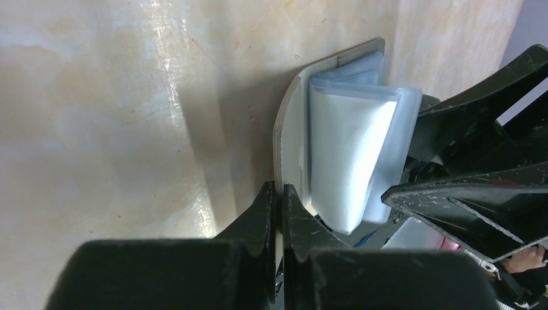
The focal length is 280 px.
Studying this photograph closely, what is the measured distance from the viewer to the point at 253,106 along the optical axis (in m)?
0.148

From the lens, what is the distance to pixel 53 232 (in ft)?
0.338

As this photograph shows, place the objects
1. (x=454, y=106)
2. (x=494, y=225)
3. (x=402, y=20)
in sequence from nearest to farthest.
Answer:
(x=494, y=225)
(x=454, y=106)
(x=402, y=20)

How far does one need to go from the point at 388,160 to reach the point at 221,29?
0.115m

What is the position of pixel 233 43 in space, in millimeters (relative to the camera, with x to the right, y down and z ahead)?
(-20, -51, 127)

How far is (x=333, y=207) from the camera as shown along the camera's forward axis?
17.8 cm

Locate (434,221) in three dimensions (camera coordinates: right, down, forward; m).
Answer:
(0.096, 0.041, 0.171)

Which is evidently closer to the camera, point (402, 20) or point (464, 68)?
point (402, 20)

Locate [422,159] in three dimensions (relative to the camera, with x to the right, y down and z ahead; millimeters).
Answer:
(117, 4, 224)

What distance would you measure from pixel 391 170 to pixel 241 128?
94 millimetres

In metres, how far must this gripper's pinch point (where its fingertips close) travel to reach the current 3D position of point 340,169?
0.041

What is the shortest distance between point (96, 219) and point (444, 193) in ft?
0.567

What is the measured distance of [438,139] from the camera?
8.27 inches

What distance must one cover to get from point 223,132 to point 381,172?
0.317 ft

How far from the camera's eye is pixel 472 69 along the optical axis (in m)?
0.414

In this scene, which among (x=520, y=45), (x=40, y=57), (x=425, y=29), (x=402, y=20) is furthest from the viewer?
(x=520, y=45)

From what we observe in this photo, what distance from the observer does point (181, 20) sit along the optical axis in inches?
4.23

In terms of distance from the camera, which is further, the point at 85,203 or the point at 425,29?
the point at 425,29

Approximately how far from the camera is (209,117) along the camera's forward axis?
0.433 ft

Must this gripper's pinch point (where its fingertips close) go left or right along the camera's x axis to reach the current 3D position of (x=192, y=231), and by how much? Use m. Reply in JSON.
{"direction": "left", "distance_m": 0.046}

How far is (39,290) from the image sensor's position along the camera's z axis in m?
0.107

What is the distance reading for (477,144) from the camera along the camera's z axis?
8.21 inches

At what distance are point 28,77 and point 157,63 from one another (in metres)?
0.039

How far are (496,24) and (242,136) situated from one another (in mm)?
477

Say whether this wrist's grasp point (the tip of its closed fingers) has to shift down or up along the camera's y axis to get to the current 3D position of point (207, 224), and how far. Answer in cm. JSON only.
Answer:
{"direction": "down", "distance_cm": 1.9}

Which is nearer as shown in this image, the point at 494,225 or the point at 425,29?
the point at 494,225

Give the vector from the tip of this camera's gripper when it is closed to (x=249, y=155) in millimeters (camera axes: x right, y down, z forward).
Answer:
(-16, -19, 10)
